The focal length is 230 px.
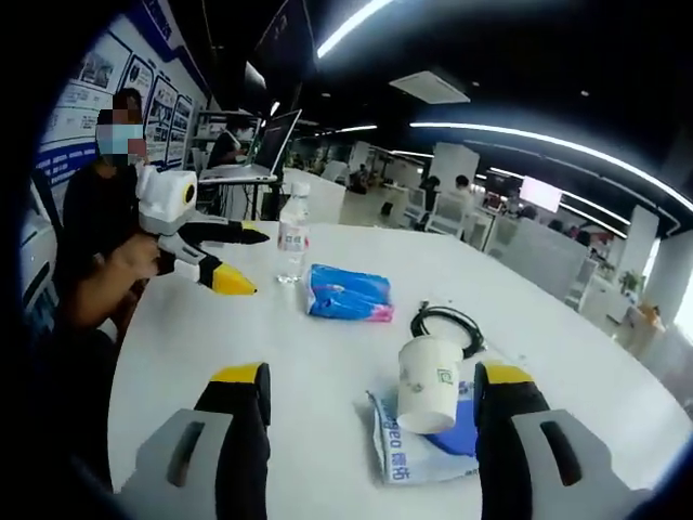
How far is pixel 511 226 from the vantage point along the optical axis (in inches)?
86.34

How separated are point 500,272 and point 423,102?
4498mm

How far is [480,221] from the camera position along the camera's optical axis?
3.343m

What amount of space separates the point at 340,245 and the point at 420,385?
0.507m

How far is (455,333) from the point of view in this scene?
1.223 feet

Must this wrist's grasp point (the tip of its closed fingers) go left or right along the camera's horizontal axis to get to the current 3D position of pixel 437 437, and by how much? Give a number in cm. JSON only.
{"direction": "right", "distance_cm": 5.8}

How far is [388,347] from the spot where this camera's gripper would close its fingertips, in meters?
0.195

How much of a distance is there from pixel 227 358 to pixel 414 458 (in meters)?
0.227

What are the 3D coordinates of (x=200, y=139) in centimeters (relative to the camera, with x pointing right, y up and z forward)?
(-353.1, 265.2, 336.0)

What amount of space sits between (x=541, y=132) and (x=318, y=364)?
479.3cm

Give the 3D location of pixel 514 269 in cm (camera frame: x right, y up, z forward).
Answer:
(85.0, -2.9, 113.0)

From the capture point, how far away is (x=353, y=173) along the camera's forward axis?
5399mm

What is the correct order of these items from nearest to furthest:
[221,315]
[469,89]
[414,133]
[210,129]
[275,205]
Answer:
[221,315] → [275,205] → [469,89] → [210,129] → [414,133]

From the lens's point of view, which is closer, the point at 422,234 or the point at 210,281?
the point at 210,281

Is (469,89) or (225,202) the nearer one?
(225,202)

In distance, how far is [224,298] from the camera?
31.1cm

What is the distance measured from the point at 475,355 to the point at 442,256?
492 mm

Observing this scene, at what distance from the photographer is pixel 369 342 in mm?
313

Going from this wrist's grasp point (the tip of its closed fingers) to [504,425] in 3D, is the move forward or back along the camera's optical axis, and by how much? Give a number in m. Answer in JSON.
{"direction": "back", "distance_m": 0.075}

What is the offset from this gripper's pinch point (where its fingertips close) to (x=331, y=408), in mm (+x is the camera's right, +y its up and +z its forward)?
(-48, -94, 74)

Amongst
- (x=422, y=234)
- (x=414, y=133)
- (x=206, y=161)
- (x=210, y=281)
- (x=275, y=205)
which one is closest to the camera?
(x=210, y=281)

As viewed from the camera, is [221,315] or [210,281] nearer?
[210,281]

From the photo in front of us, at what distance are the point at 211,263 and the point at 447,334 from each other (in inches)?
14.39

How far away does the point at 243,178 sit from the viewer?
588 millimetres

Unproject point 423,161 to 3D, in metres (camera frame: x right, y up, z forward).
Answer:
(1.377, 2.489, 5.086)

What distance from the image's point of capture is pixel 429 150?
4.993 meters

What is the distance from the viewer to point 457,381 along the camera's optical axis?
0.188 meters
